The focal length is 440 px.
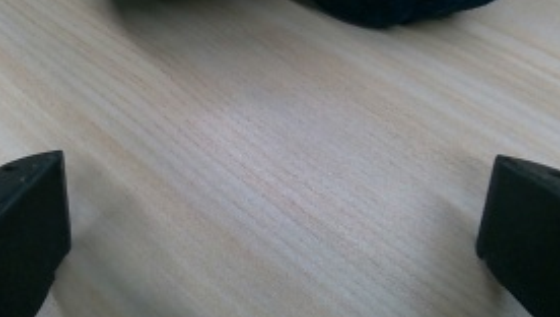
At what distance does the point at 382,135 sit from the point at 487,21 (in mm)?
53

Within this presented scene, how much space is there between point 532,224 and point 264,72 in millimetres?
71

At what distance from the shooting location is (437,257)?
4.17 inches

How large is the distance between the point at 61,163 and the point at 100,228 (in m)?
0.033

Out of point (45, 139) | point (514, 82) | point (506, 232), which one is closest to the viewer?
point (506, 232)

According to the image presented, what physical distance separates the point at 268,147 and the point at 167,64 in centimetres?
3.8

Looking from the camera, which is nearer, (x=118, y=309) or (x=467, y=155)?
(x=118, y=309)

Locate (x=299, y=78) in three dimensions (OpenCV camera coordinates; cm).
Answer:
(0.5, -2.2, 12.2)

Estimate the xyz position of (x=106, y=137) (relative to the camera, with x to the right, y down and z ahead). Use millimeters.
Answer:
(-45, -5, 109)

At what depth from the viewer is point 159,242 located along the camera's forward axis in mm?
100

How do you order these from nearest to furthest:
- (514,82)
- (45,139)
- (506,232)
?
(506,232) < (45,139) < (514,82)

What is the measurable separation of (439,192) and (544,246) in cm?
3.5

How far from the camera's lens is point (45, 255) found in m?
0.069

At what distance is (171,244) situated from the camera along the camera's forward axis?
3.94 inches

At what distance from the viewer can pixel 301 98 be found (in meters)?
0.119

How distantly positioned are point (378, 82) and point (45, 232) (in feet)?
0.300

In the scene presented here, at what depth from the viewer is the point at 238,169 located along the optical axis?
109mm

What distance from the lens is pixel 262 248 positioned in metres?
0.102

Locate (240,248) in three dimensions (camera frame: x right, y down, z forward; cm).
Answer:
(-0.9, 2.1, 10.1)

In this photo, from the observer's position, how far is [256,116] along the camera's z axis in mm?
116

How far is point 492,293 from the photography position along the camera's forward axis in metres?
0.104

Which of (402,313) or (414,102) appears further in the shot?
(414,102)
